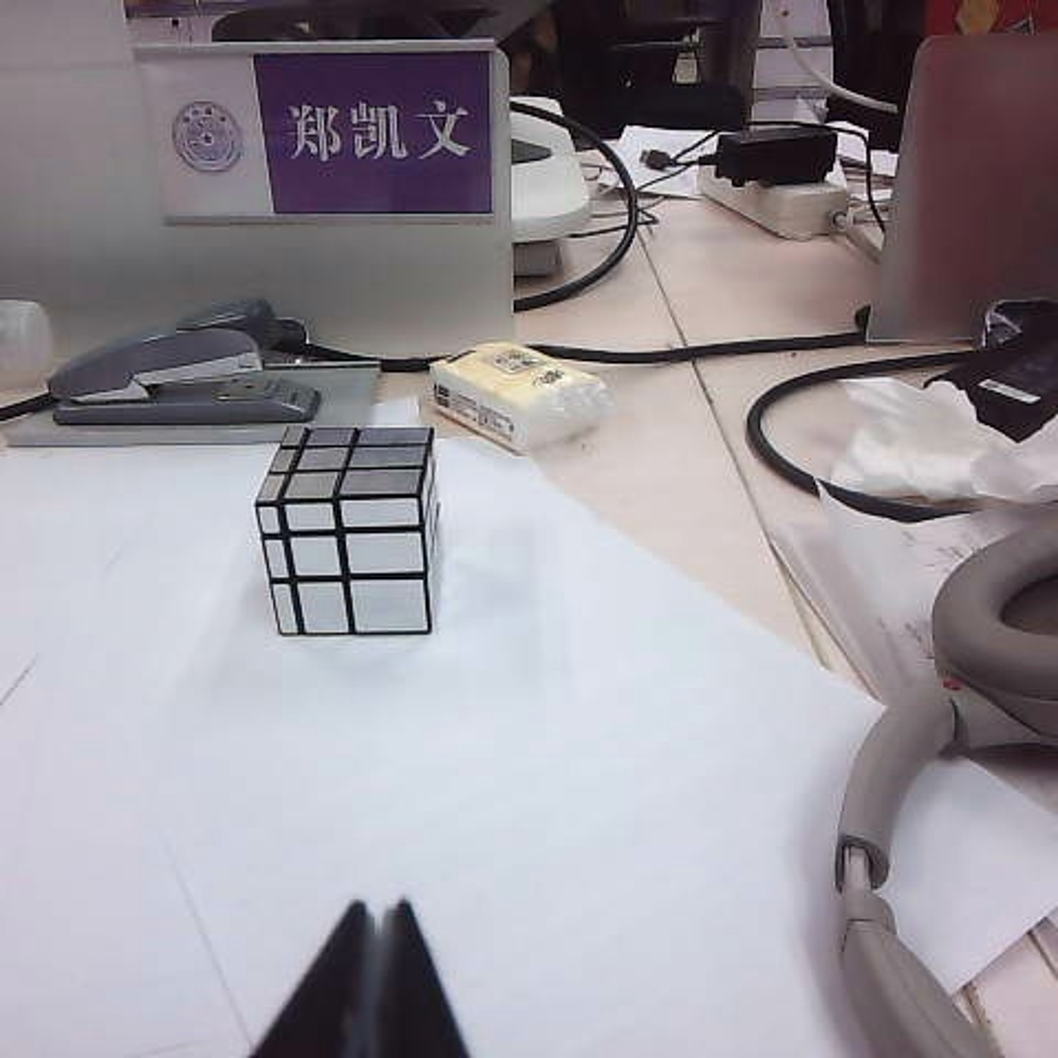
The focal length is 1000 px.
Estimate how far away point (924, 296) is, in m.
0.578
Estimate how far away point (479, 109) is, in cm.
51.6
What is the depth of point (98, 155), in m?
0.538
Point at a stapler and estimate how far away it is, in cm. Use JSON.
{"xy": [197, 373], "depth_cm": 51.0}
